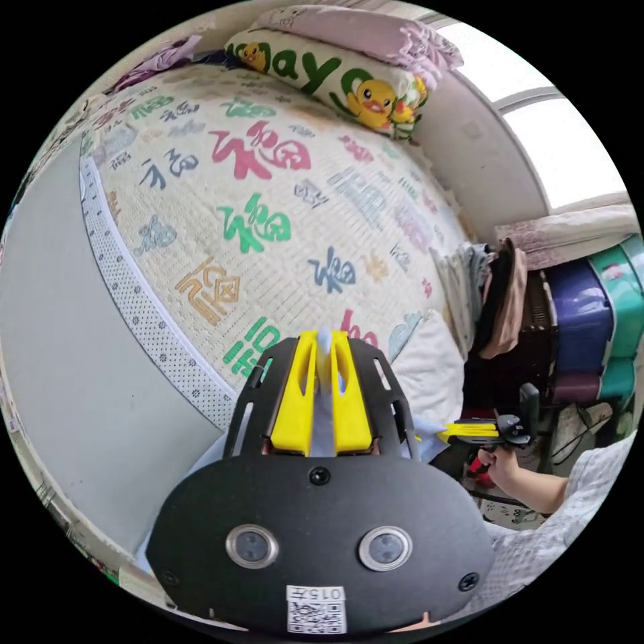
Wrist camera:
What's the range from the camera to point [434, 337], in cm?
38.3
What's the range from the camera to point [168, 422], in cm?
16.6
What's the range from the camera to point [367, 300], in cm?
33.9
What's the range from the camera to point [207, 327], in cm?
21.7
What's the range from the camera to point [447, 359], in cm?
40.8
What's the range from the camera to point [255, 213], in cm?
25.4
